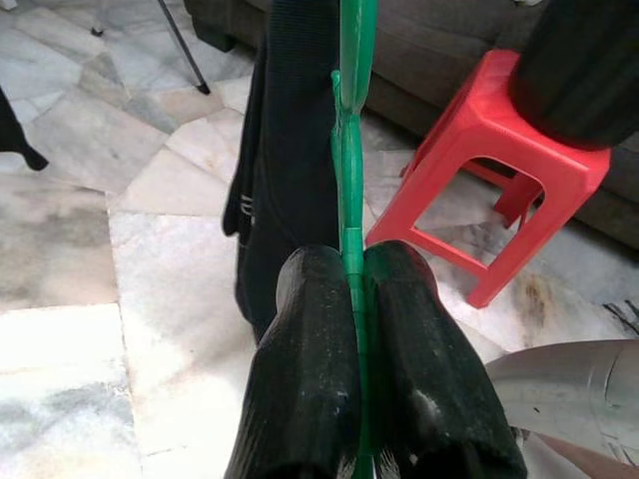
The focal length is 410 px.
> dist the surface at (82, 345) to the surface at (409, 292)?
~885 millimetres
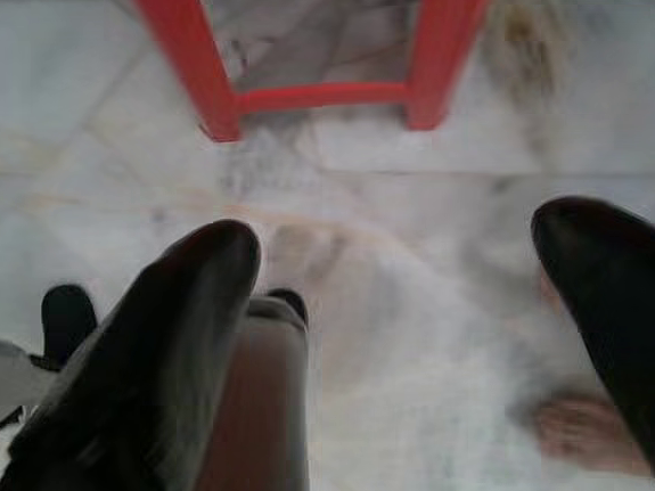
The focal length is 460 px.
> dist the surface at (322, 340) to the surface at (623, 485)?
~457 millimetres
